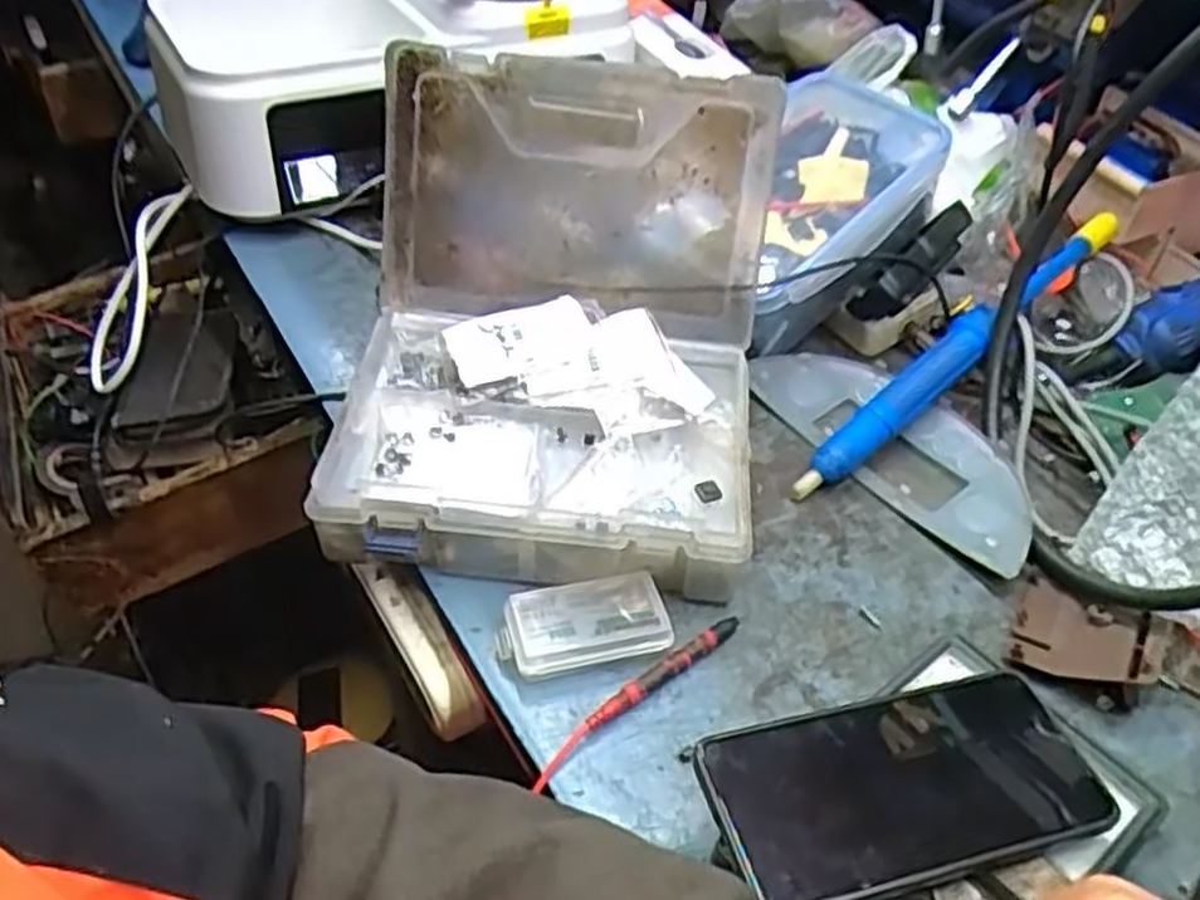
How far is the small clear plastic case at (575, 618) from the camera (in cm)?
49.1
